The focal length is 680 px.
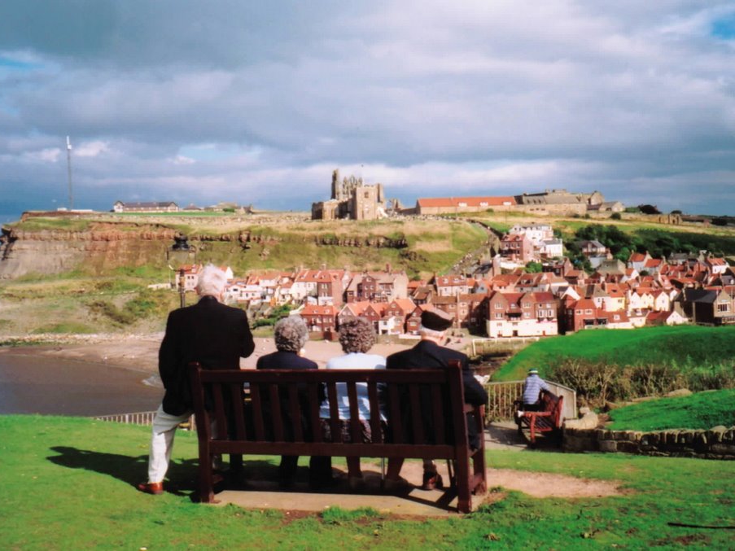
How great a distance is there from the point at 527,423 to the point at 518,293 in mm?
56645

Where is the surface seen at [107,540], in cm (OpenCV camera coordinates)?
(-210, 214, 548)

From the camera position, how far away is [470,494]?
6.12 meters

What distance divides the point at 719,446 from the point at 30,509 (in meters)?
9.42

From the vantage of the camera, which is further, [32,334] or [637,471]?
[32,334]

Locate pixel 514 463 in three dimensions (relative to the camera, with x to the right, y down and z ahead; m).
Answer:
(1.90, 2.42, 8.72)

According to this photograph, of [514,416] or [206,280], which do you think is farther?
[514,416]

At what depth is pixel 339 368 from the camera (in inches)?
279

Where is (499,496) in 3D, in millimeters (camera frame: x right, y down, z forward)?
(1288, 2164, 6611)

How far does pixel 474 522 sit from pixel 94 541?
3.12 m

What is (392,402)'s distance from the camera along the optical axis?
6225 millimetres

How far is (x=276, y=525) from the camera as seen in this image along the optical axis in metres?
5.91

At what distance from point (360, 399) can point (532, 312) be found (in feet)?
211

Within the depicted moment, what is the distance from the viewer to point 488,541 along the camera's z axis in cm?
531

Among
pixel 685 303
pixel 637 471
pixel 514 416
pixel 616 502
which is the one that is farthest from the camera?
pixel 685 303

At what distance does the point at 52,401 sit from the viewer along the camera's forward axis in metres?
39.1

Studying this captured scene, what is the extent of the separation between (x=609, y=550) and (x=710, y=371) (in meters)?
19.3

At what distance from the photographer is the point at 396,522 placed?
589 centimetres

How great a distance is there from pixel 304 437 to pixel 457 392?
1.69 meters

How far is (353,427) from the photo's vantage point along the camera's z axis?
6450 millimetres

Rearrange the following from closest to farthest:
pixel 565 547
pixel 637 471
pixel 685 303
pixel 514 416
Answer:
pixel 565 547, pixel 637 471, pixel 514 416, pixel 685 303

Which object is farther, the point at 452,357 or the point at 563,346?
the point at 563,346

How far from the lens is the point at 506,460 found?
29.9ft
